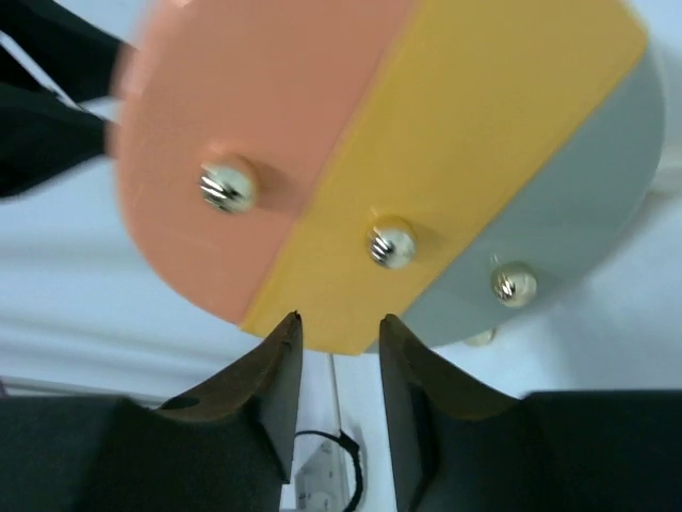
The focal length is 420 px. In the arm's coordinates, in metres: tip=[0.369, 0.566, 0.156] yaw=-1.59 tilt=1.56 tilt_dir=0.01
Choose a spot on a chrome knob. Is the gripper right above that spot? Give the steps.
Chrome knob: at (515, 283)
Spot straight below the gripper: (629, 397)
Offset right in the picture ≈ 0.006 m (measured parallel to the ground, though from here the point appears left of the landing spot)
Offset up in the picture ≈ 0.043 m
Picture right, in the arm's axes = (cos(yaw), sin(yaw)) = (cos(-1.59), sin(-1.59)) = (-0.019, -1.000)
Picture up, in the arm's axes = (-sin(yaw), cos(yaw)) = (1.000, -0.019)
Move = offset right · picture right + offset up · picture up = 0.006 · (-0.019, -1.000) + 0.043 · (1.000, -0.019) = (0.043, -0.007) m
New position = tip + move = (0.369, 0.566) + (0.043, -0.007) = (0.412, 0.559) m
Length of the move = √(0.043² + (-0.007)²) = 0.044 m
Lined up (within 0.02 m)? 0.044 ≥ 0.02, so no
